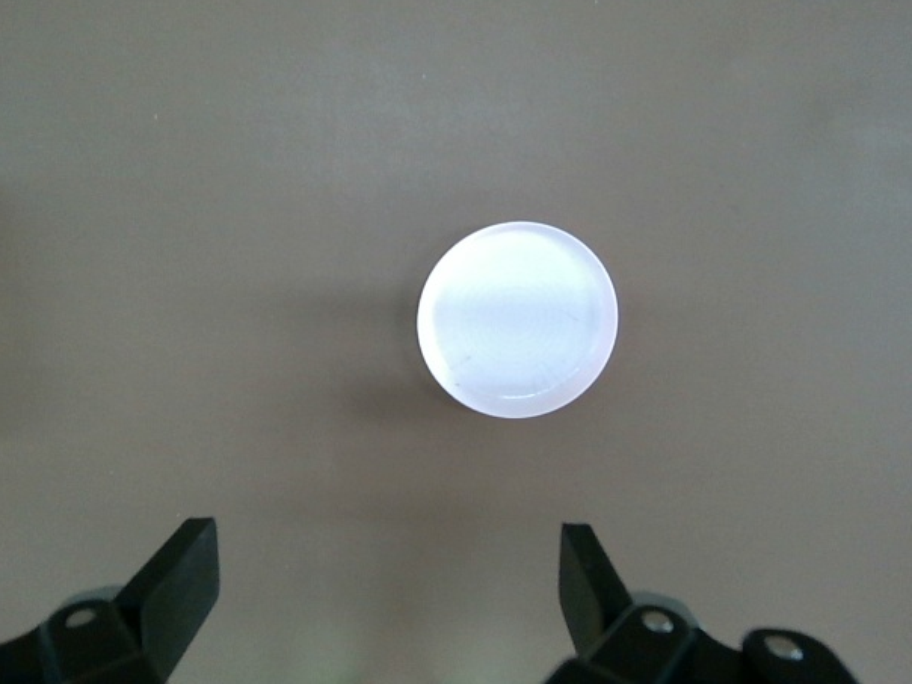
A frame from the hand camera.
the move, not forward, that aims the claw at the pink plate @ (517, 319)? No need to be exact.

right 9 centimetres; up 2 centimetres

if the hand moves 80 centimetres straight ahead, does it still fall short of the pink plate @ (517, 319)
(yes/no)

no

